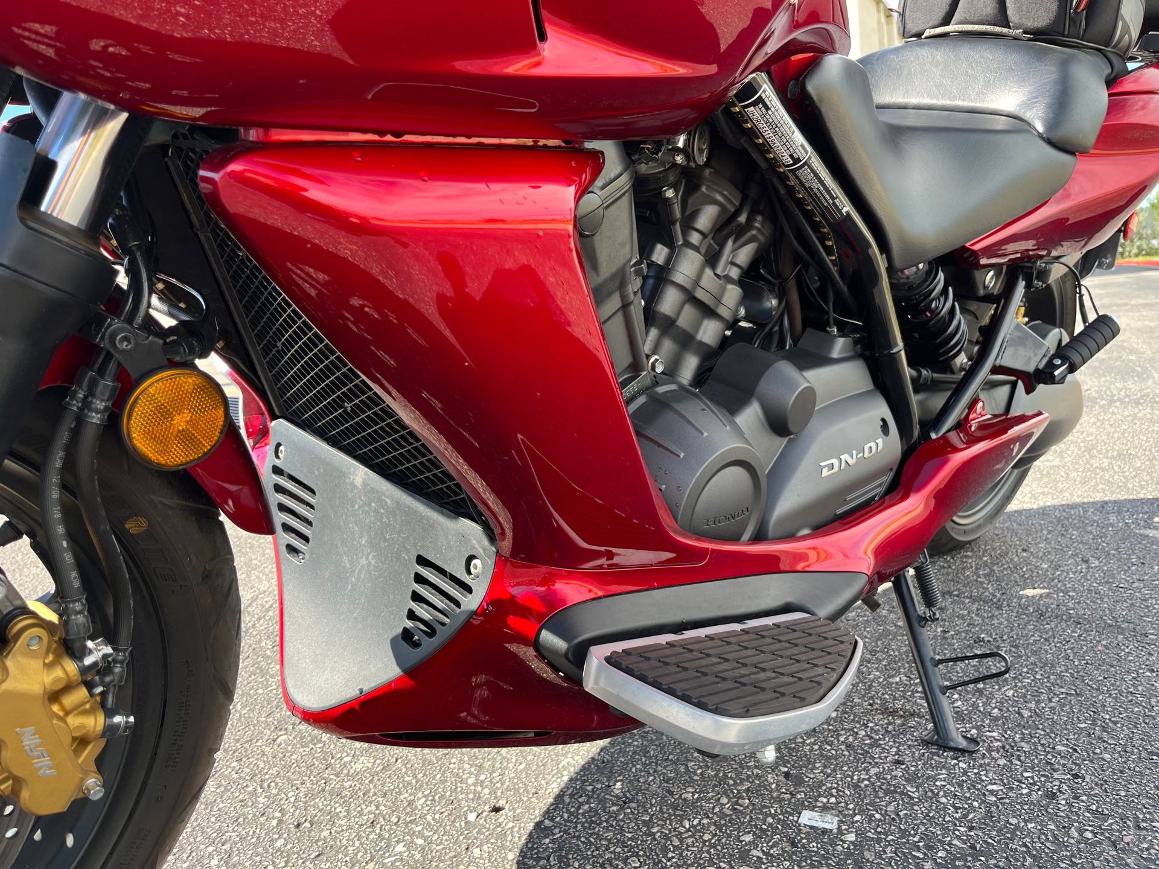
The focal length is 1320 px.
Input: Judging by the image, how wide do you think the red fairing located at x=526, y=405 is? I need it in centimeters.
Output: about 52.3 centimeters
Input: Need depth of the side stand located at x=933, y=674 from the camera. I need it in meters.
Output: about 1.605 meters
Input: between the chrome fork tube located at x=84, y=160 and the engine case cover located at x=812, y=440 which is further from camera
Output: the engine case cover
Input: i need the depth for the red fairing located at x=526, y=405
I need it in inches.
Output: about 43.2 inches
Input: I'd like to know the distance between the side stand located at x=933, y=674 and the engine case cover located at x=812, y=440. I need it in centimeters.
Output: about 38.5 centimeters
